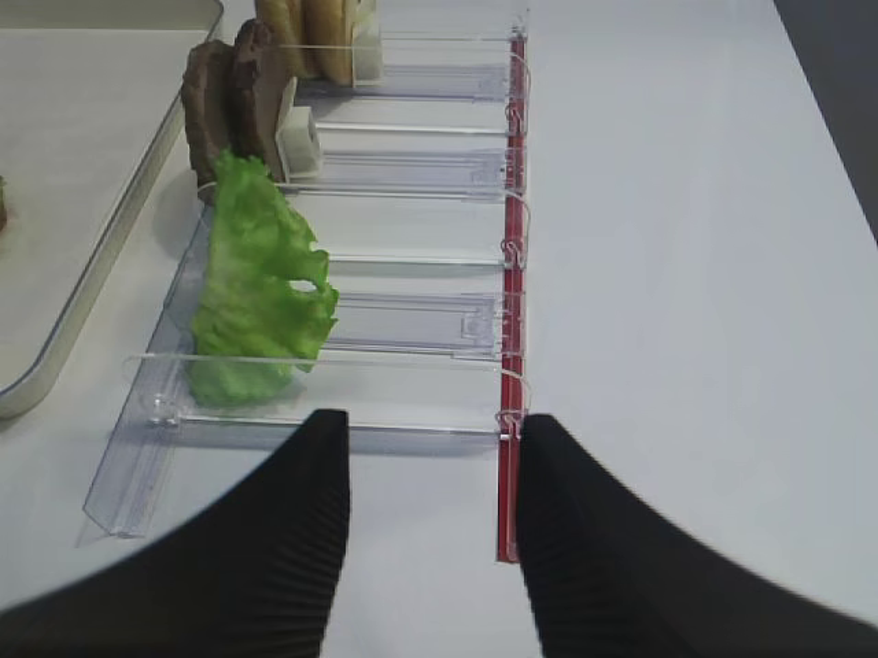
the lettuce lateral offset from jaws: 3.3 inches left
remaining stroke from the fingertips to the lettuce: 6.9 inches
